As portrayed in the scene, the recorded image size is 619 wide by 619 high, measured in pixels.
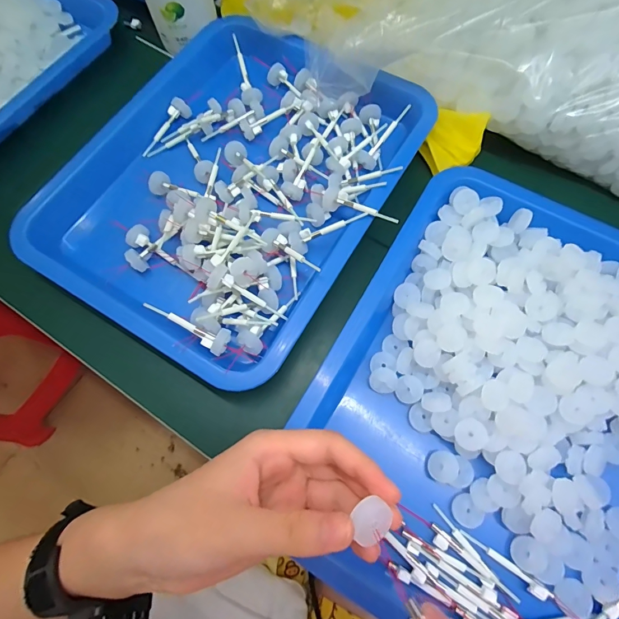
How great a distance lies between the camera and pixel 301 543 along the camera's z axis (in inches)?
6.44

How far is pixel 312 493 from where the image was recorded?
214 mm

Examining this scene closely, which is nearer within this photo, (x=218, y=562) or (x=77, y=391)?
(x=218, y=562)

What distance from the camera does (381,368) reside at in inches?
11.38

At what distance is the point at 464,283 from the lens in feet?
0.96

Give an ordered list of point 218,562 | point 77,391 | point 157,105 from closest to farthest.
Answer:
1. point 218,562
2. point 157,105
3. point 77,391

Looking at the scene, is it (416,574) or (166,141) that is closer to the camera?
(416,574)

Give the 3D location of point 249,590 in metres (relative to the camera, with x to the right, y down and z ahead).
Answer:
(-0.062, 0.288, 0.390)

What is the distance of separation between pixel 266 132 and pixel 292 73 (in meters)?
0.08

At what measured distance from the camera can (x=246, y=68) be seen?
1.264 feet

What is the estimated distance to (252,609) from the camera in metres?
0.38

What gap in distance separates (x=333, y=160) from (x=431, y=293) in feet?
0.51

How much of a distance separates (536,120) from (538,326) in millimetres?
178

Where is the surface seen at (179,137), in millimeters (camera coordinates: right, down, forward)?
(-130, -172, 376)

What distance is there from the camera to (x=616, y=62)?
0.28 metres

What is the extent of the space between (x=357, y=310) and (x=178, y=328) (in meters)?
0.14

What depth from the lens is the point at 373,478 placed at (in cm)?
17.6

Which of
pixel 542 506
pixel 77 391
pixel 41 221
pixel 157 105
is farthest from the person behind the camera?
pixel 77 391

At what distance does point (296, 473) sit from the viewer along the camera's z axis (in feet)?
0.70

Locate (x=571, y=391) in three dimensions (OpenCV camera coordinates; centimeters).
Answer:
(18.4, 5.7, 26.1)

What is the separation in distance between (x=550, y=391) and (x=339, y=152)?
0.27 meters

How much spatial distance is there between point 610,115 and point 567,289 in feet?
0.49

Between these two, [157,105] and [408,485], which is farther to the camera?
[157,105]
